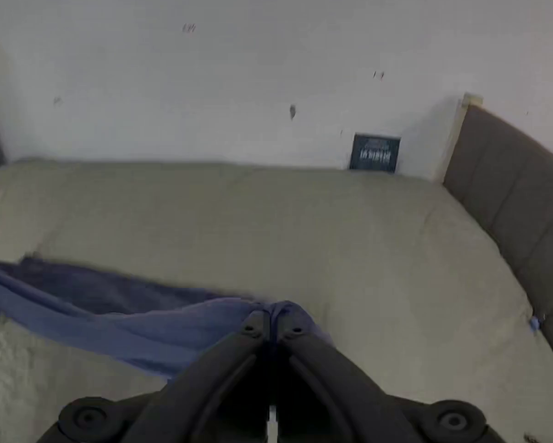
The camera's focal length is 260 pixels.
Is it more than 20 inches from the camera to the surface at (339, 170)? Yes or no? Yes
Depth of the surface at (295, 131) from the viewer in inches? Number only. 33.6
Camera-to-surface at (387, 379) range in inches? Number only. 12.4
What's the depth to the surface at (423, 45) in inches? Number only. 24.5
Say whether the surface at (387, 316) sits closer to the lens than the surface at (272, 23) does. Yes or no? Yes
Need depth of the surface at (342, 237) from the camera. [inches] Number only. 21.3
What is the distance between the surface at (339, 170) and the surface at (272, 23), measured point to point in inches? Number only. 19.7
